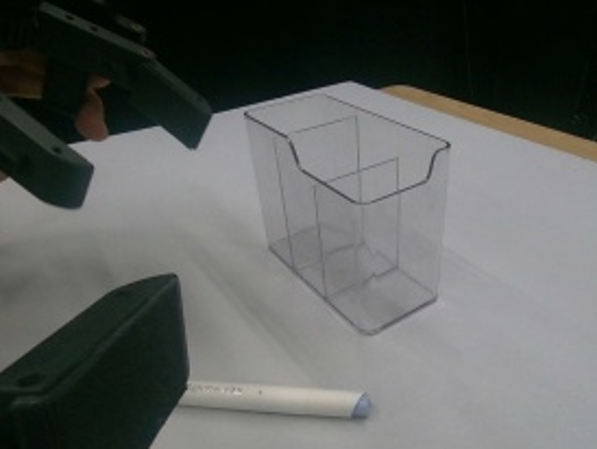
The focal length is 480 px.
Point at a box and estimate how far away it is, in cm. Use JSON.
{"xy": [351, 205], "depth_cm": 22.7}
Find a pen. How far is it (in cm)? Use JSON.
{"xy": [277, 399], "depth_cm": 22.6}
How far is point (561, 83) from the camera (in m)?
1.905
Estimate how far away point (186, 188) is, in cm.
44.8
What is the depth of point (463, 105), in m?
0.697
